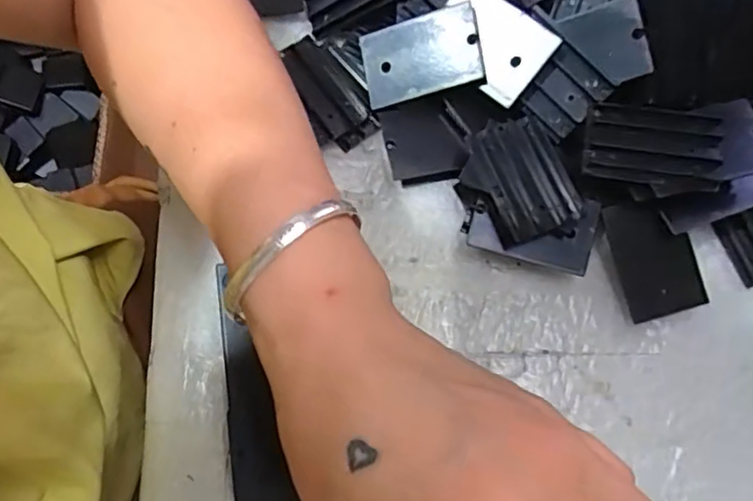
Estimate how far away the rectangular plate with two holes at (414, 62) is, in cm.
28.9
